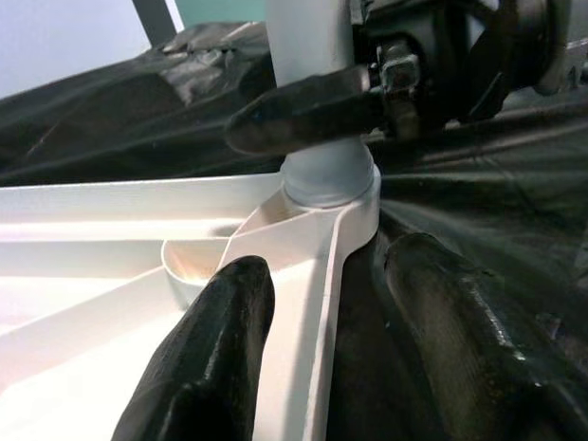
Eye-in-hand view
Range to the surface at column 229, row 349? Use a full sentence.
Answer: Looking through the camera, the surface at column 229, row 349 is about 6.3 centimetres away.
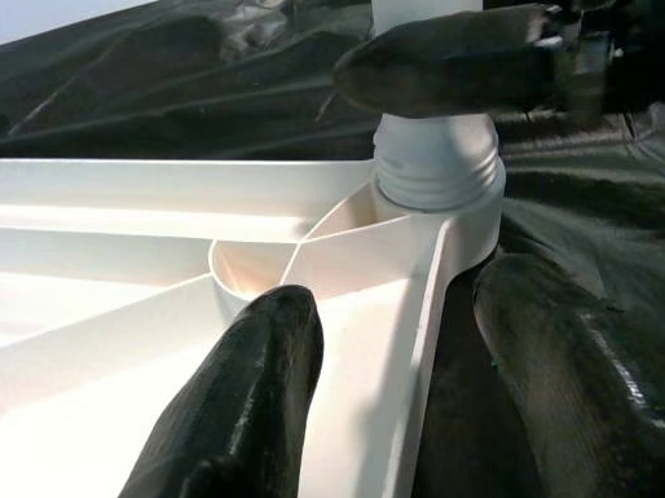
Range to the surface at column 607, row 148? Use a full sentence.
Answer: Looking through the camera, the surface at column 607, row 148 is about 24.6 centimetres away.
